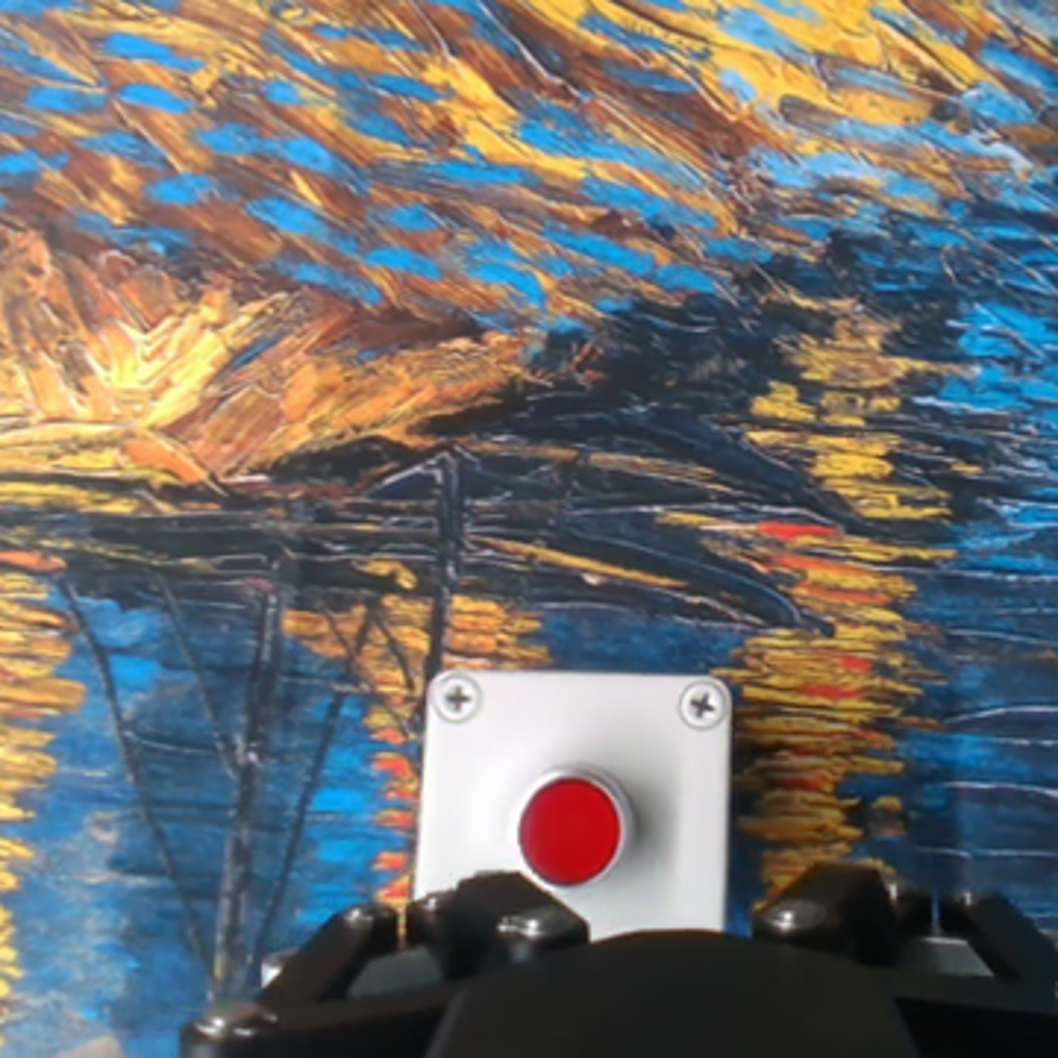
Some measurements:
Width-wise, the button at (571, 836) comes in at 2.3 cm.
